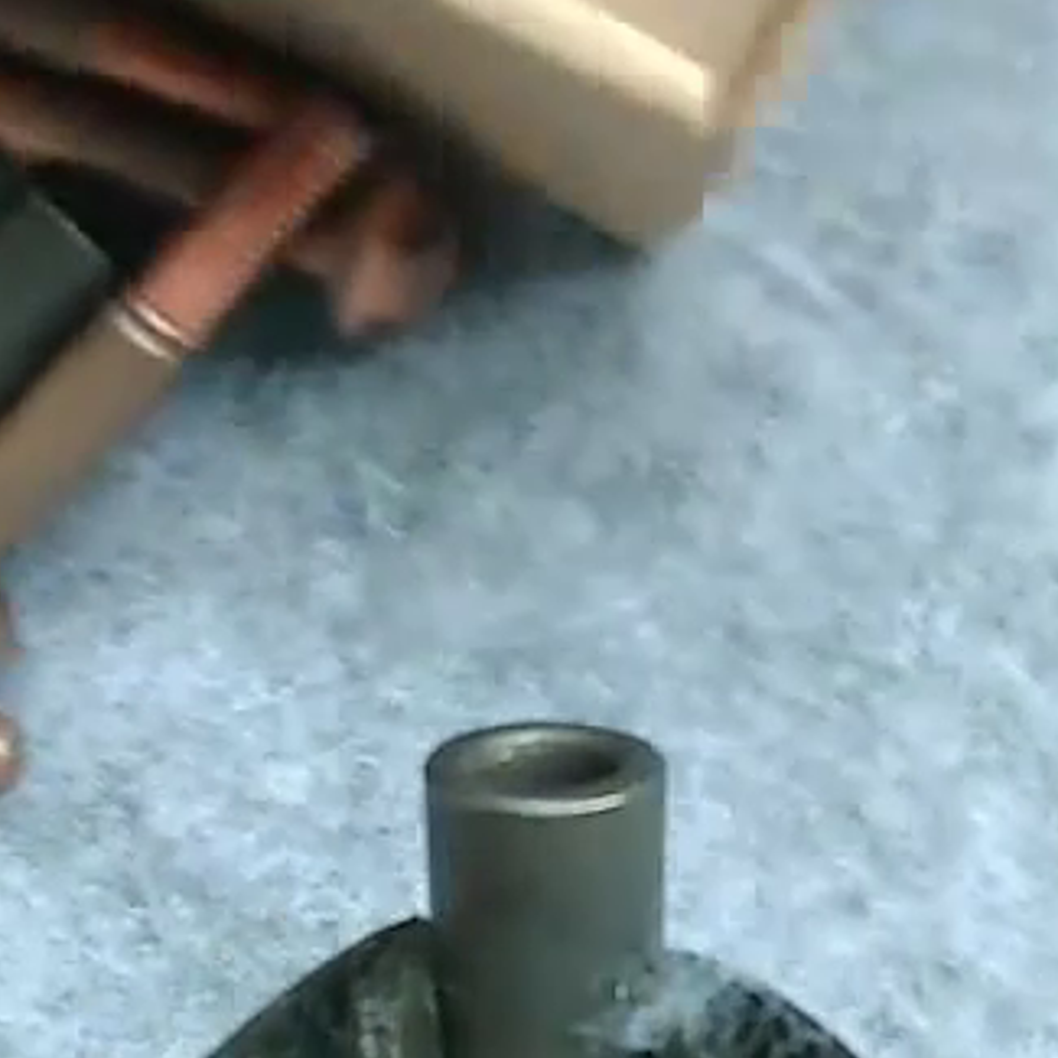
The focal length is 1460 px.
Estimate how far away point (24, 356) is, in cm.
14.6
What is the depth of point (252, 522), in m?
0.163
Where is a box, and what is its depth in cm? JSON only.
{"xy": [603, 56], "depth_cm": 10.9}
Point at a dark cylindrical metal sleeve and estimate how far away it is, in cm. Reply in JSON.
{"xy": [545, 815], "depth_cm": 10.3}
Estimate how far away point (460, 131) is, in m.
0.143
